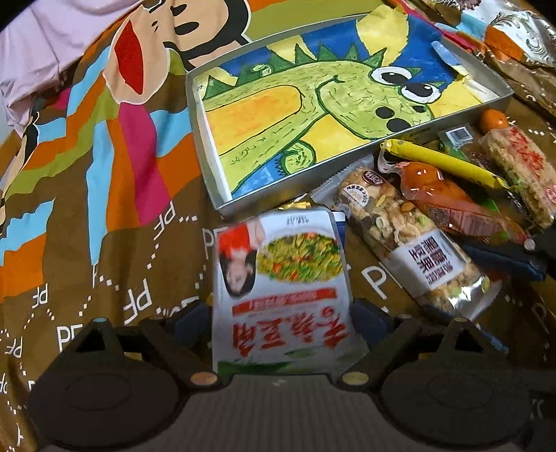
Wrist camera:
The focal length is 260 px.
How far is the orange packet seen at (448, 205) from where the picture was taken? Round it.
The estimated depth of the orange packet seen at (448, 205) from the camera is 13 centimeters.

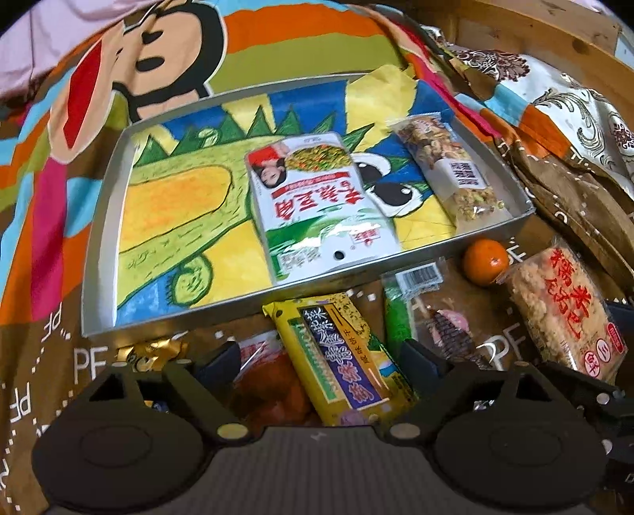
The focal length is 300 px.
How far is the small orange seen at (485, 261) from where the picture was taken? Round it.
The estimated depth of the small orange seen at (485, 261) from the camera is 17 centimeters.

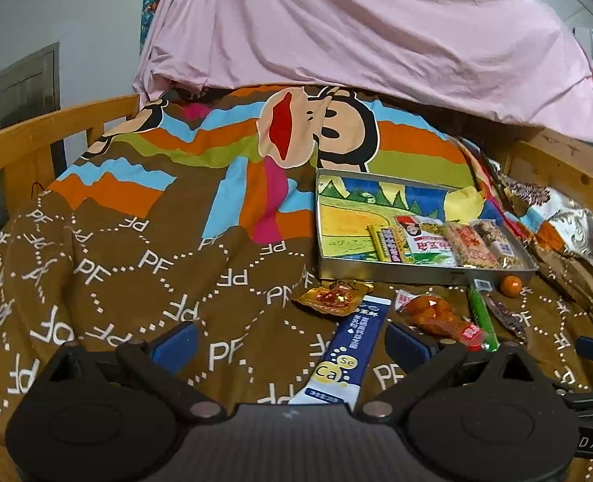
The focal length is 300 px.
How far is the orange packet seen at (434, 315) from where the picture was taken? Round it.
The estimated depth of the orange packet seen at (434, 315) from the camera is 27 centimeters.

